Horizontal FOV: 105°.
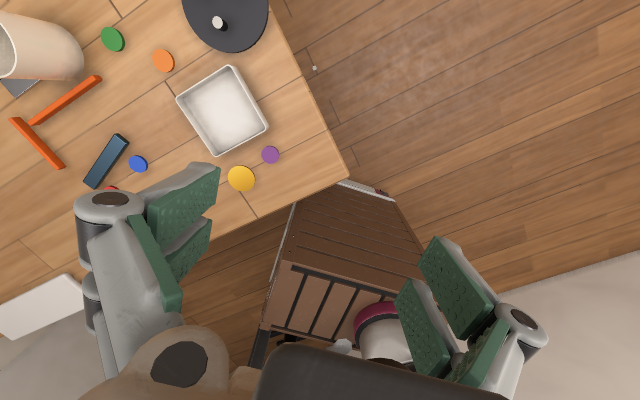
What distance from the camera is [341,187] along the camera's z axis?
4.052ft

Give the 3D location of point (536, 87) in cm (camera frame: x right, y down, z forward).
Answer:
(105.7, -54.9, 120.6)

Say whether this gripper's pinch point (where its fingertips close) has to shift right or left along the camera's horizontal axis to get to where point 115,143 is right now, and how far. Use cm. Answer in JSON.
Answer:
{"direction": "left", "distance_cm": 49.6}

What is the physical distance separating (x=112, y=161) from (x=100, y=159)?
2.9 cm

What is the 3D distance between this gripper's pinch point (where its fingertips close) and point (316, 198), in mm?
880

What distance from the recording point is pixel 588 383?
1.18 meters

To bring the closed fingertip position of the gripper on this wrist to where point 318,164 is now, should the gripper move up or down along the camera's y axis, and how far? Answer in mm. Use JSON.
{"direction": "up", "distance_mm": 113}

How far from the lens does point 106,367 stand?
0.07m

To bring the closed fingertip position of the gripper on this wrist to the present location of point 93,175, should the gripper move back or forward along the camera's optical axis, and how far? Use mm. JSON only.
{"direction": "forward", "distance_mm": 502}

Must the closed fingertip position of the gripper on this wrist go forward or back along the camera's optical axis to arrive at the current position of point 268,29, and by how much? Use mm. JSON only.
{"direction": "forward", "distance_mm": 376}

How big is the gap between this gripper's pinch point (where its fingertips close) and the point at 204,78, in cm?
53.4

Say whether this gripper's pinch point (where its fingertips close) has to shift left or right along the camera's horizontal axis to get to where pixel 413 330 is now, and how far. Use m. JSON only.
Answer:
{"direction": "right", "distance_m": 0.048}

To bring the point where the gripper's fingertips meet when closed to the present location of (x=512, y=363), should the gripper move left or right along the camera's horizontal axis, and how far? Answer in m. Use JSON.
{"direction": "right", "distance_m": 0.058}

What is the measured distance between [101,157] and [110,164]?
0.080 feet

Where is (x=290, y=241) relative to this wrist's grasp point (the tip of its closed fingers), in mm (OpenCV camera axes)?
(-81, 93, 552)

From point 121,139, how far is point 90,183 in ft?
0.54

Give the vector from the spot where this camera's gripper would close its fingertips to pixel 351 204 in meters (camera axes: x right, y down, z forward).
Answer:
(0.139, -0.003, 0.944)

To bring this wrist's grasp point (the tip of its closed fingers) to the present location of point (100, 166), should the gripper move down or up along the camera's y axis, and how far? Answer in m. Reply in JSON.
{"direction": "up", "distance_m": 0.108}

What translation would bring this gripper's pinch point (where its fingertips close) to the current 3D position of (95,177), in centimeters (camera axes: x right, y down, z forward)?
(-57.9, -8.1, 50.5)

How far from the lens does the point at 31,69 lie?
0.46 meters
